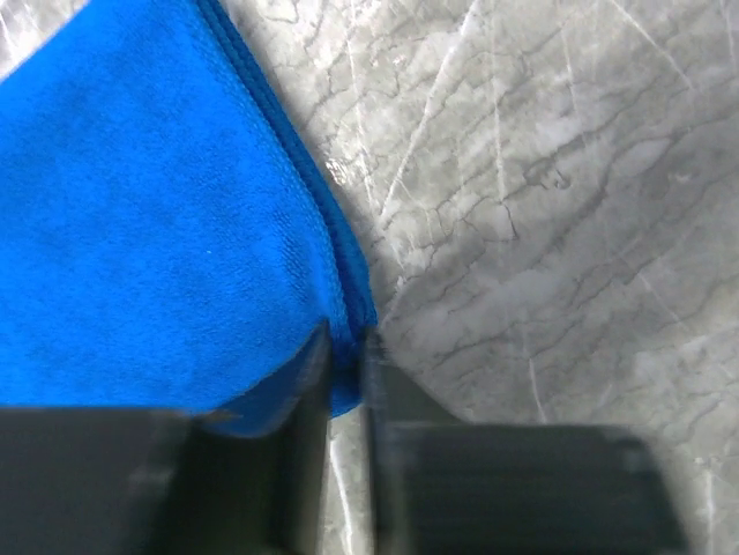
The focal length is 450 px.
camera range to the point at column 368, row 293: 15.0 centimeters.
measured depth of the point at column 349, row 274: 14.8 centimeters.
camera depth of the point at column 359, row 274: 14.8 centimeters.
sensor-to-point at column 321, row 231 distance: 14.4 centimeters.
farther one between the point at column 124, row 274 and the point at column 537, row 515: The point at column 124, row 274.
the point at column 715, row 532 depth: 15.2 centimeters.
